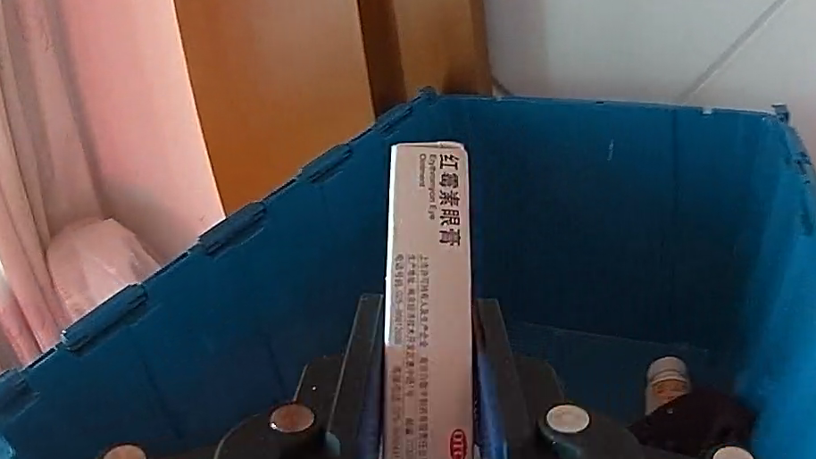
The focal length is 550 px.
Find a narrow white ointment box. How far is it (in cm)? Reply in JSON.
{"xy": [427, 446], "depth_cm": 8.9}
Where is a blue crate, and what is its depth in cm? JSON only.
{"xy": [630, 232], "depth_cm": 57.9}
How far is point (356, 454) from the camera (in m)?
0.073
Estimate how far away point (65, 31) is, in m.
1.057
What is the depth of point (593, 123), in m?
0.560
